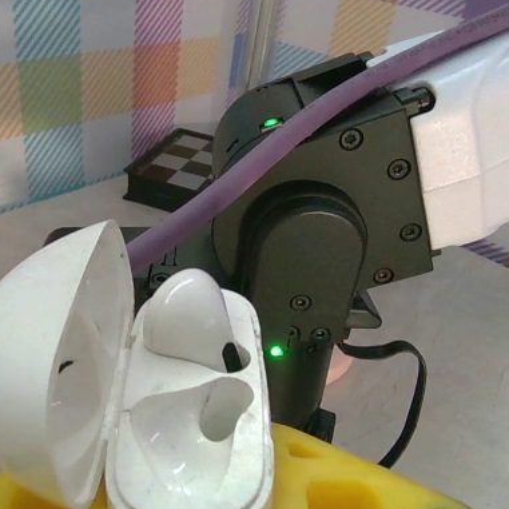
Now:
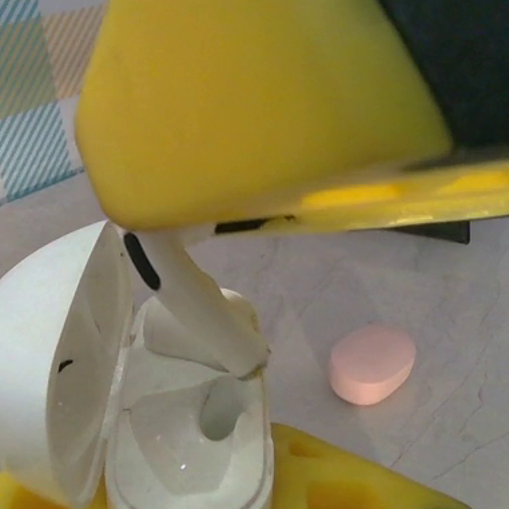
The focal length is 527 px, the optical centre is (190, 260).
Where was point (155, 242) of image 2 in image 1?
moved
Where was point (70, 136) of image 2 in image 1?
[86, 153]
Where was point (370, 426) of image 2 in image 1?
hidden
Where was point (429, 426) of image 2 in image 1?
[358, 404]
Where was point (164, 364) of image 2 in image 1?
moved
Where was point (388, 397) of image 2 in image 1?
[331, 382]
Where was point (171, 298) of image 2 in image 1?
moved
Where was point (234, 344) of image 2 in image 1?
moved
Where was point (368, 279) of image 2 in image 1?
hidden
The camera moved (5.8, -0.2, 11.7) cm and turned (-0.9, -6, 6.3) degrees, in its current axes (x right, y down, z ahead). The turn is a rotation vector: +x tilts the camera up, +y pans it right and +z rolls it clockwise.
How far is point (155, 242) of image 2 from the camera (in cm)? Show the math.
In image 1: it moved, so can't triangulate
Depth: about 6.1 cm
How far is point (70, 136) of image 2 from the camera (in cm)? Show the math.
In image 1: (86, 153)
Lens distortion: small
With the camera's turn undone = (86, 153) rotated by (0.9, 6, -6.3) degrees = (131, 155)
Shift in x = 131 - 70 = 61 px
Pixels from centre = 131 - 190 = -59 px
Depth = (focal length * move right - pixels from centre * move ahead) / shift = (527 * 5.8 - (-59) * 11.7) / 61 = (3056.6 - (-690.3)) / 61 = 3746.9 / 61 = 61.4 cm
